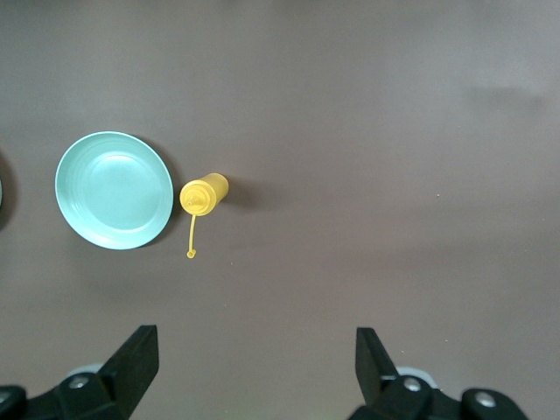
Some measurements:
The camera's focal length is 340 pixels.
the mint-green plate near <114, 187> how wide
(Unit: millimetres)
197
